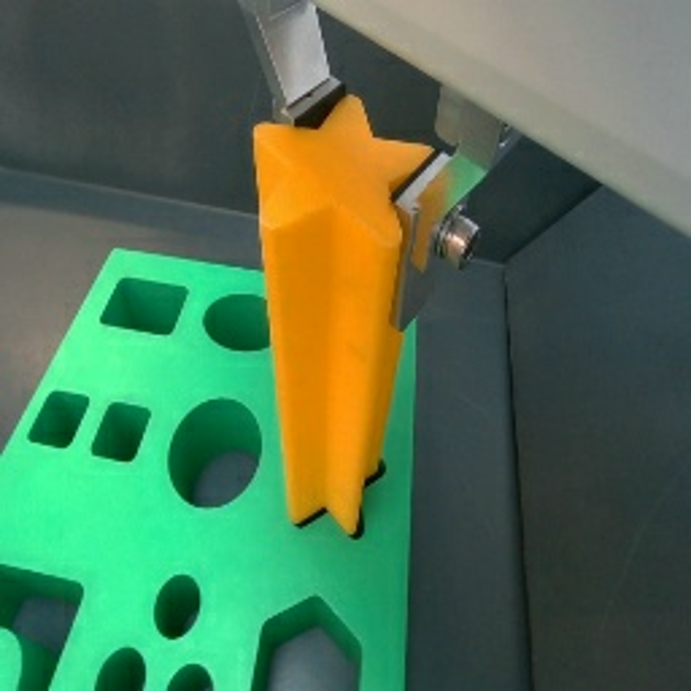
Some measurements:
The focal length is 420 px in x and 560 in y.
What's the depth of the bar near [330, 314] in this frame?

133 mm or so.

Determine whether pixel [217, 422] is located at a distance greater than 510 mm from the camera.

No.

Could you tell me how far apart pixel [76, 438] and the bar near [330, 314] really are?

About 189 mm apart.

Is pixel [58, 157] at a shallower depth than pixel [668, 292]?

No.

